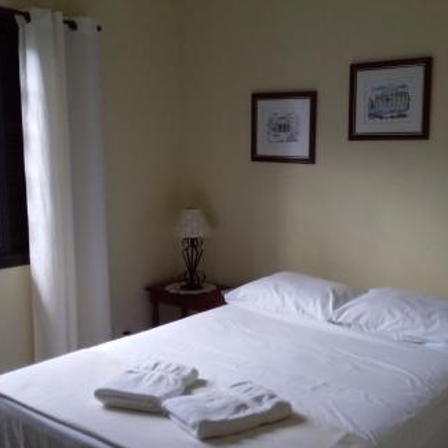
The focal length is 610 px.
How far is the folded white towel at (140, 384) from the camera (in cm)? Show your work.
Edges: (94, 395), (198, 372)
True span ≈ 36.0 cm
Apparent span = √((198 − 94)² + (395 − 372)²) = 107 px
Depth = focal length × true span / apparent span = 610 × 36.0 / 107 = 205.2 cm
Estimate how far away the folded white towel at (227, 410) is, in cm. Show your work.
Edges: (173, 421), (285, 399)
True span ≈ 34.9 cm
Apparent span = √((285 − 173)² + (421 − 399)²) = 114 px
Depth = focal length × true span / apparent span = 610 × 34.9 / 114 = 186.7 cm
